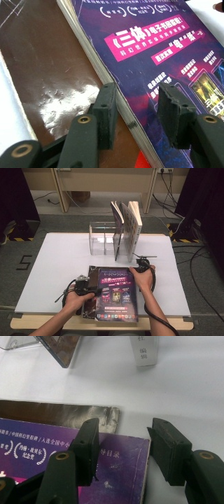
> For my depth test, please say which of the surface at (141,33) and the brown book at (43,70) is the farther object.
the surface at (141,33)
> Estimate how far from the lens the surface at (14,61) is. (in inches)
about 4.3 inches
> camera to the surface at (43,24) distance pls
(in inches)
about 5.1 inches
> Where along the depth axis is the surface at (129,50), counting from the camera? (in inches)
about 4.5 inches
